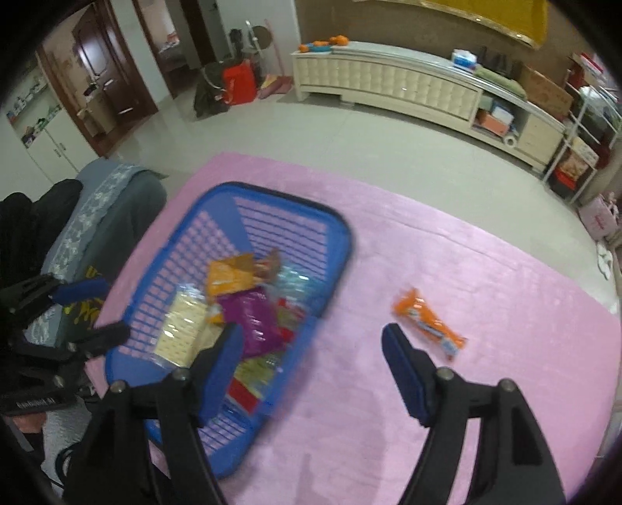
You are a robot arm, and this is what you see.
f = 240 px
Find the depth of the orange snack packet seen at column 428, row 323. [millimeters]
It's about 261 millimeters away.
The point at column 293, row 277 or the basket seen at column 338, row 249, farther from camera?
That's the point at column 293, row 277.
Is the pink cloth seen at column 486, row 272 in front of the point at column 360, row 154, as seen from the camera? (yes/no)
yes
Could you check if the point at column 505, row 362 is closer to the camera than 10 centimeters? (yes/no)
no
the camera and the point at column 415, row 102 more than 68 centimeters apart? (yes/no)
yes
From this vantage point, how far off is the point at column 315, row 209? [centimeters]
21.5 centimeters from the camera.
